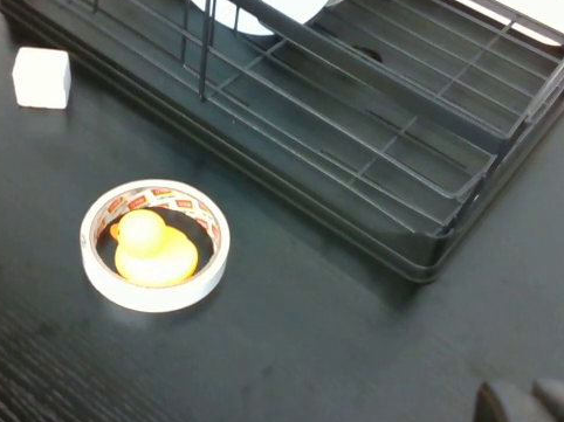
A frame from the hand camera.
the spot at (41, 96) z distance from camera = 52.4 centimeters
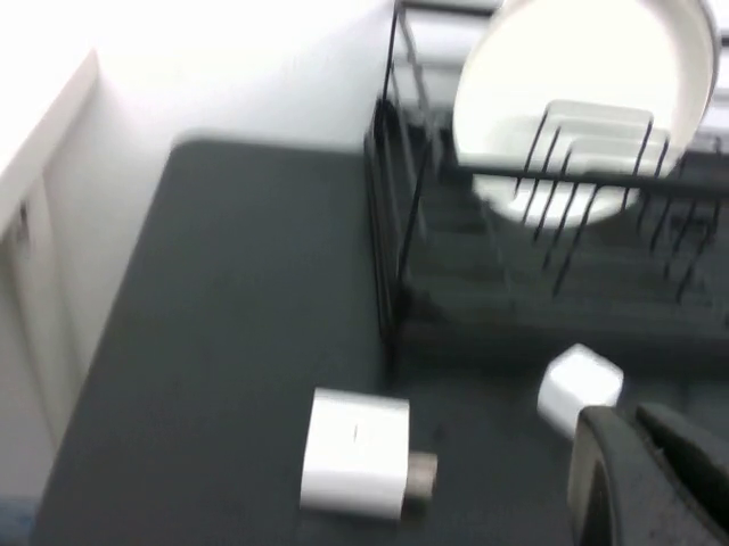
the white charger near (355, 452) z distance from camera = 36.2 centimeters
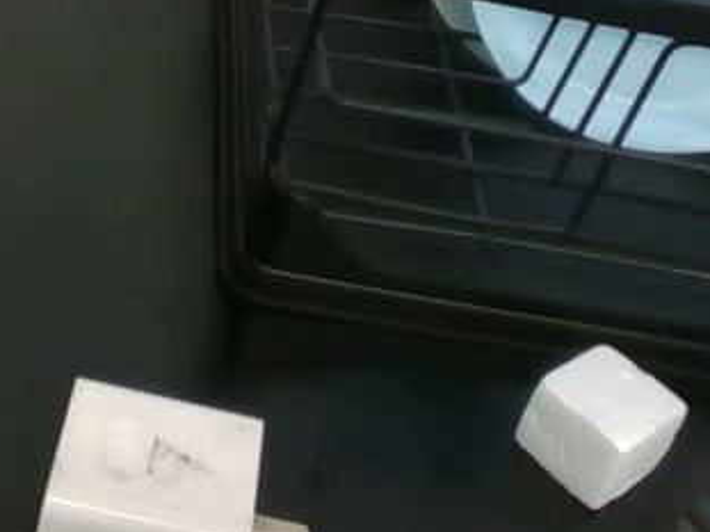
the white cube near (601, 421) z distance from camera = 43.0 centimeters
